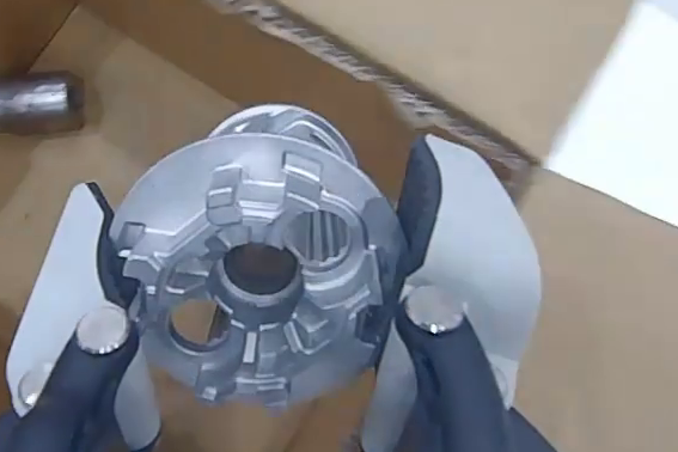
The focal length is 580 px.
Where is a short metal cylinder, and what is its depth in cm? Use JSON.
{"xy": [47, 99], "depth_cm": 36.3}
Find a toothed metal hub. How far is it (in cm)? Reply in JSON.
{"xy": [260, 249], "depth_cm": 11.0}
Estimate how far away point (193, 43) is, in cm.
33.4
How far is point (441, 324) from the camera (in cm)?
7.9
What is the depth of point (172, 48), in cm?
36.4
